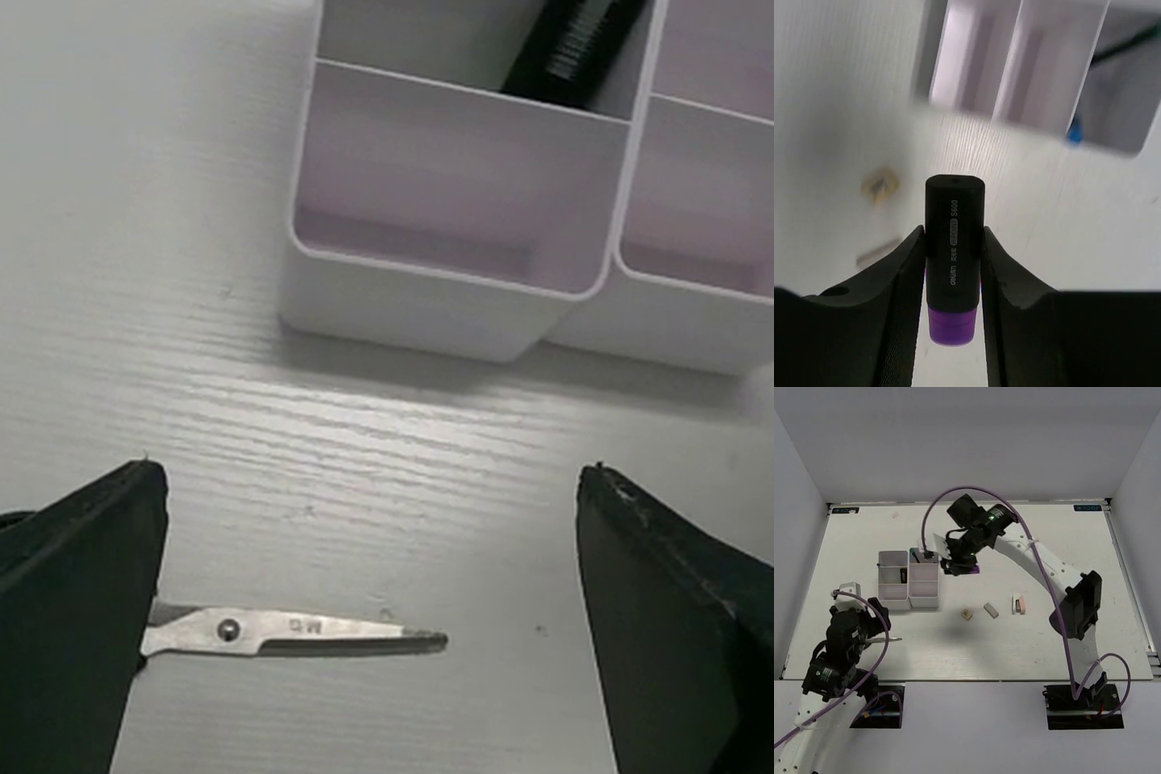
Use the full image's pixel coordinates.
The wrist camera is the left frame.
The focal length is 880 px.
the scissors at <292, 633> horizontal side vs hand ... Left.
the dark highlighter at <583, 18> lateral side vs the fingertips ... Right.
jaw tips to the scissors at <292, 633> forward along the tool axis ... 3.6 centimeters.
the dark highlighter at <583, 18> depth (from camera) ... 25.7 centimeters.
